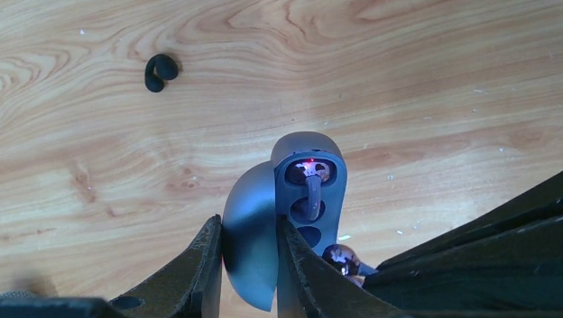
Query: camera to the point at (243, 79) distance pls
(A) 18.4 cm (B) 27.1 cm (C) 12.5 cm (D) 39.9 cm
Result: B
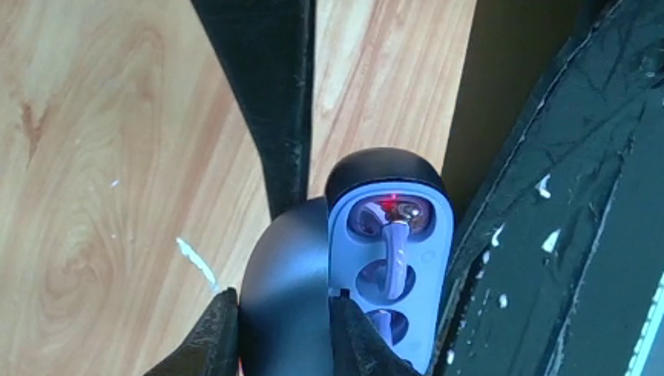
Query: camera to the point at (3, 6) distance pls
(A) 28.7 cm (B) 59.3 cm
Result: A
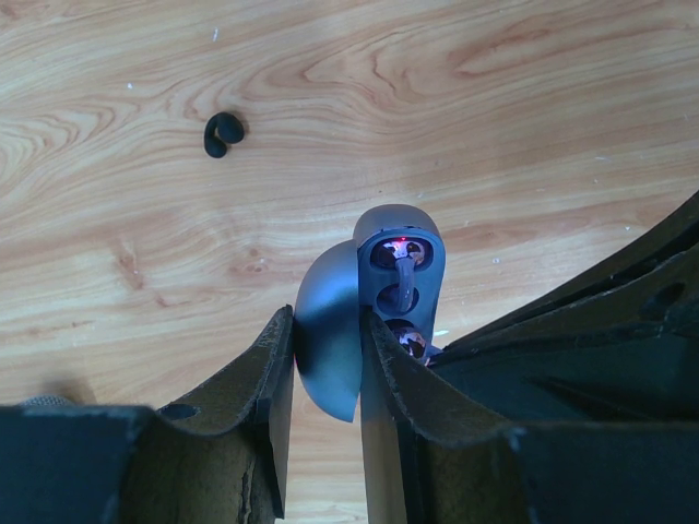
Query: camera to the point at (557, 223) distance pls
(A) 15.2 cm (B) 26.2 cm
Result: B
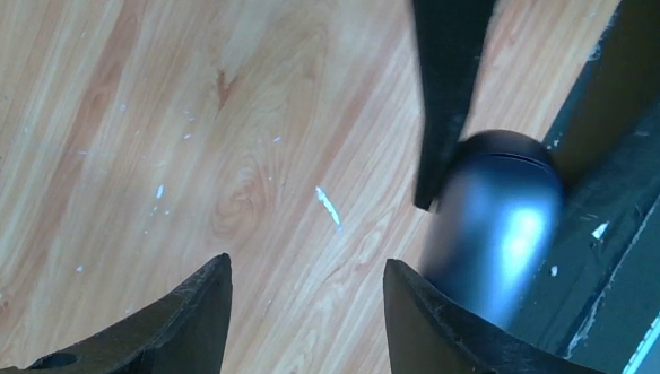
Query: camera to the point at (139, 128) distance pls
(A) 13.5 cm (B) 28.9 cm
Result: B
